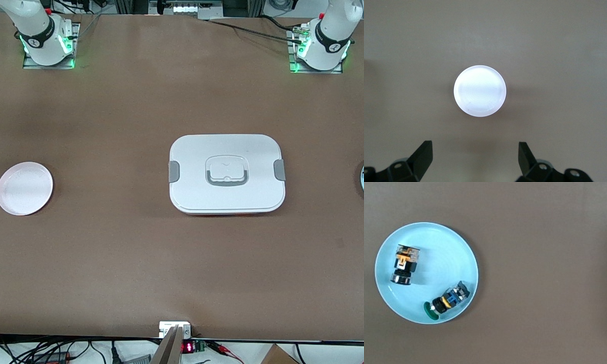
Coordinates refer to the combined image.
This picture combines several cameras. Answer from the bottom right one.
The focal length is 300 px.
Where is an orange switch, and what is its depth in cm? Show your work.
Position in the image: (407, 265)
Edges: (401, 283), (408, 246)
Size in pixels = √((408 - 401)² + (283 - 246)²) = 38 px
Real size ≈ 6.6 cm
Distance = focal length × real size / size in pixels = 300 × 6.6 / 38 = 52.1 cm
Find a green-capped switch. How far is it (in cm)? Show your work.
Position in the image: (449, 299)
Edges: (426, 313), (467, 289)
Size in pixels = √((467 - 426)² + (313 - 289)²) = 48 px
Real size ≈ 8.5 cm
Distance = focal length × real size / size in pixels = 300 × 8.5 / 48 = 53.1 cm
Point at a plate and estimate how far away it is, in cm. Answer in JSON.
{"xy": [442, 247], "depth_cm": 54.1}
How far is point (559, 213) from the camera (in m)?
0.53
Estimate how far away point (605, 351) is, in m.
0.57
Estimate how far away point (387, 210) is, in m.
0.53
